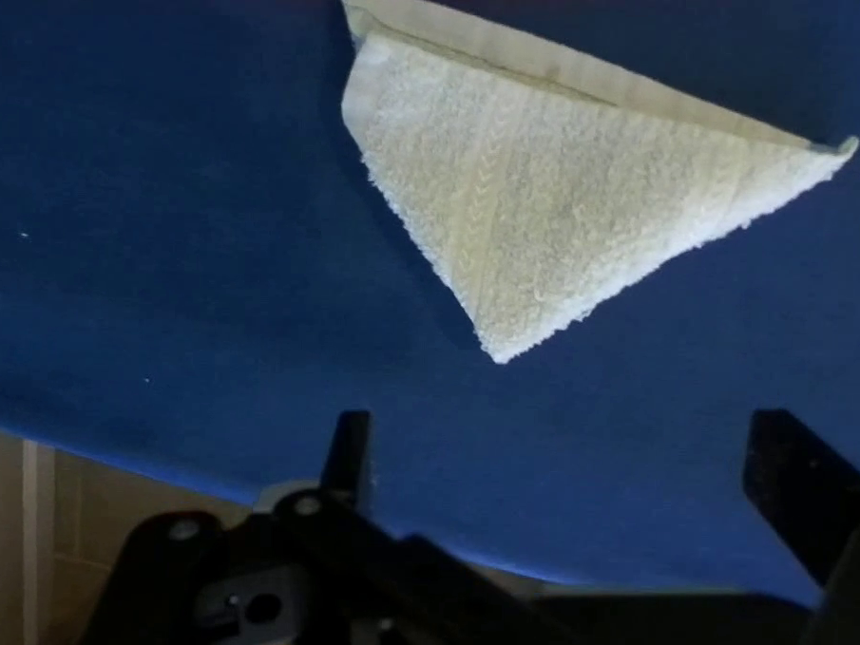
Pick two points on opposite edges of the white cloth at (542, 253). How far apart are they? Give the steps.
Actual size ≈ 13.8 cm
Opposite edges: (508, 359), (604, 63)
Apparent size = √((604 − 508)² + (359 − 63)²) = 311 px
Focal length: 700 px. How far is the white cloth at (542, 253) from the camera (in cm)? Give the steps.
Distance = focal length × actual size / apparent size = 700 × 13.8 / 311 = 31.1 cm
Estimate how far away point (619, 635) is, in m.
0.09
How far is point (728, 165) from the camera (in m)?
0.30
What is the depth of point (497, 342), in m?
0.34
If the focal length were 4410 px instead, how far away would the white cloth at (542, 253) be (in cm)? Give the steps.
Distance = focal length × actual size / apparent size = 4410 × 13.8 / 311 = 195.7 cm
